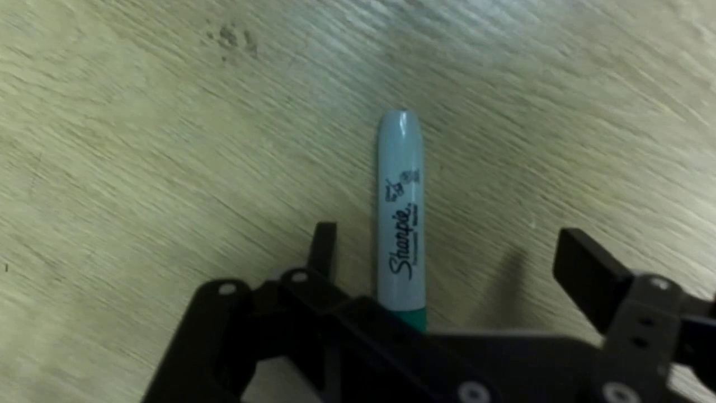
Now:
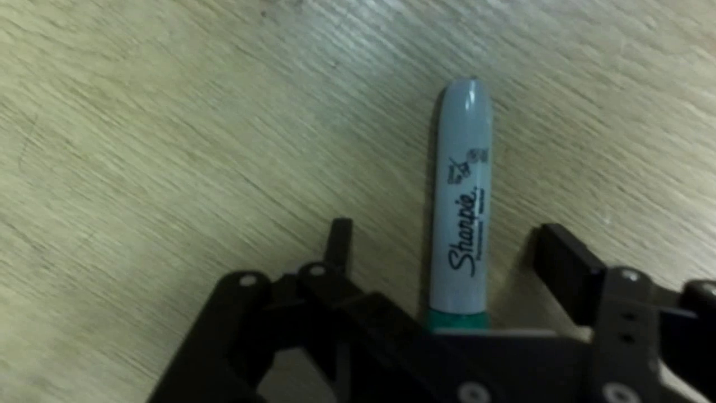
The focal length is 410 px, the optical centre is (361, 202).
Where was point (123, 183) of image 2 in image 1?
[116, 207]
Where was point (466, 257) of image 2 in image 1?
[404, 263]
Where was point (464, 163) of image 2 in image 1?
[398, 184]
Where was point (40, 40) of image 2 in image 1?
[39, 90]
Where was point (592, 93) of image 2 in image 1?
[514, 115]
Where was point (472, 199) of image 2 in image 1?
[406, 214]
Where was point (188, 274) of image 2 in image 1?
[175, 282]
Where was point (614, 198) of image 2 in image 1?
[538, 206]
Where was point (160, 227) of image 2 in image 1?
[149, 243]
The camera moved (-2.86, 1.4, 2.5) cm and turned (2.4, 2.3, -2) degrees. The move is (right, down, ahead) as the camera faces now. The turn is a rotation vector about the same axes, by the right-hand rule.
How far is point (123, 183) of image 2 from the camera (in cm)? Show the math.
Match in image 1: (116, 207)
Lens distortion: small
With the camera's turn undone = (116, 207) rotated by (-2.4, -2.3, 2) degrees = (93, 215)
Disparity in y = 215 - 183 = 32 px
Pixels from centre = 215 - 202 = 13 px
Depth = (focal length * move down - pixels from centre * move ahead) / disparity = (410 * 1.4 - 13 * 2.5) / 32 = (574 - 32.5) / 32 = 541.5 / 32 = 16.9 cm
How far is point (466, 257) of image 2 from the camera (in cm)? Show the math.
Match in image 1: (404, 263)
Lens distortion: small
With the camera's turn undone = (404, 263) rotated by (-2.4, -2.3, 2) degrees = (385, 282)
Disparity in x = 385 - 466 = -81 px
Pixels from centre = 385 - 361 = 24 px
Depth = (focal length * move right - pixels from centre * move ahead) / disparity = (410 * (-2.86) - 24 * 2.5) / (-81) = (-1172.6 - 60) / (-81) = -1232.6 / (-81) = 15.2 cm
